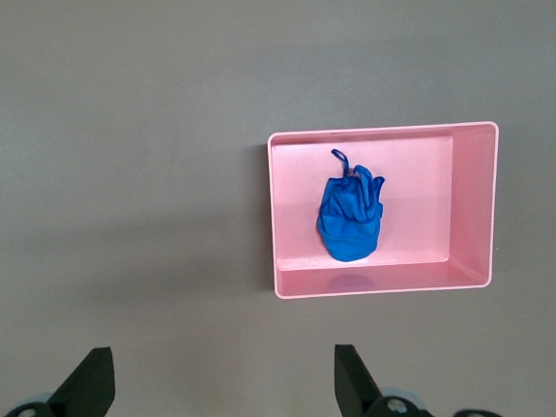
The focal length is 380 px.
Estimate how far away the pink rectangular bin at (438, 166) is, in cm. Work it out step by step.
Real size ~ 33.0 cm
Edges: (272, 216), (493, 204)
Size in pixels = sqrt((493 - 272)**2 + (216 - 204)**2) = 221 px
Distance = focal length * real size / size in pixels = 380 * 33.0 / 221 = 56.7 cm
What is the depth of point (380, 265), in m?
0.65
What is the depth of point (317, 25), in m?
0.58
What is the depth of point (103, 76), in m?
0.60
